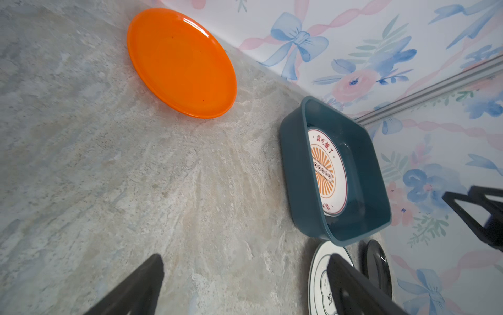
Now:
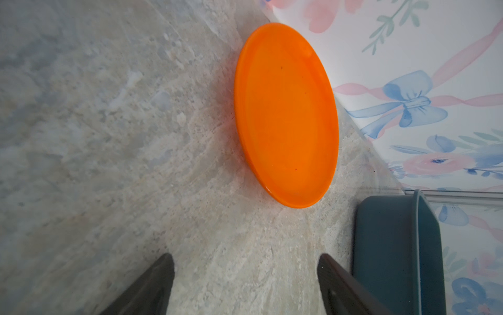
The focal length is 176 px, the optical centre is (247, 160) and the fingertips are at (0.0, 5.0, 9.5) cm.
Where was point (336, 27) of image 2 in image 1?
[210, 1]
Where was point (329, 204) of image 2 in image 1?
[247, 125]
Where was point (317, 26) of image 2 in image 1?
[197, 4]
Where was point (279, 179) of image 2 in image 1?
[187, 105]
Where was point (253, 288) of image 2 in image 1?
[183, 169]
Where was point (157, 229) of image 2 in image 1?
[102, 131]
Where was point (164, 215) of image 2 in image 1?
[105, 124]
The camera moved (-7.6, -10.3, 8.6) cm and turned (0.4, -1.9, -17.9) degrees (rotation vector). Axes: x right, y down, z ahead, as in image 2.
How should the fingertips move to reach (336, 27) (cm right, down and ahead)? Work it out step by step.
Match in image 1: (210, 1)
Lens distortion: small
Without the rotation = (210, 1) rotated by (-0.4, 1.9, 17.9) degrees = (266, 1)
Parallax in x = 266 - 336 = -70 px
Pixels from centre = 266 - 247 = 19 px
Depth = (focal length * move right - pixels from centre * move ahead) / parallax = (176 * (-7.6) - 19 * 8.6) / (-70) = (-1337.6 - 163.4) / (-70) = -1501 / (-70) = 21.4 cm
Right of the camera ≈ 10.8 cm
Down from the camera ≈ -15.1 cm
From the fingertips = (right, down, depth) - fingertips = (10.8, -15.1, 21.4) - (0.0, 5.0, 9.5) = (10.8, -20.1, 11.9) cm
Between the fingers? no
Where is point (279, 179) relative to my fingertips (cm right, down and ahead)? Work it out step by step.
Match in image 1: (187, 105)
Lens distortion: small, but non-square pixels can throw off triangulation
Depth by eye ≈ 15.3 cm
Right of the camera ≈ 2.8 cm
Down from the camera ≈ 1.5 cm
From the fingertips = (right, down, depth) - fingertips = (2.8, 1.5, 15.3) - (0.0, 5.0, 9.5) = (2.8, -3.5, 5.8) cm
Between the fingers? no
